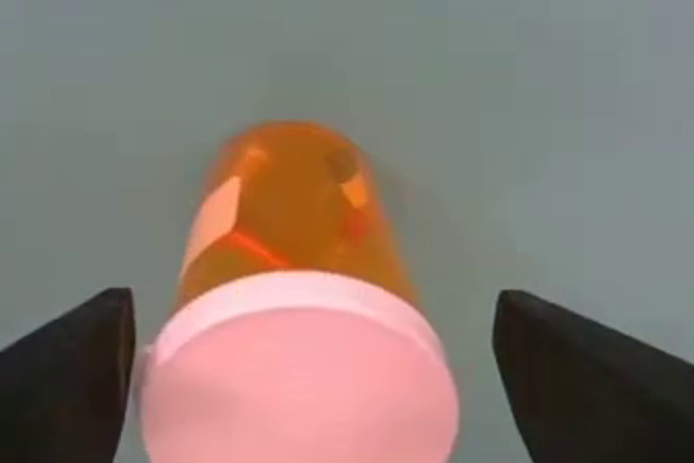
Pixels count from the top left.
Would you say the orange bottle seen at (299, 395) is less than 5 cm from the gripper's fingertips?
Yes.

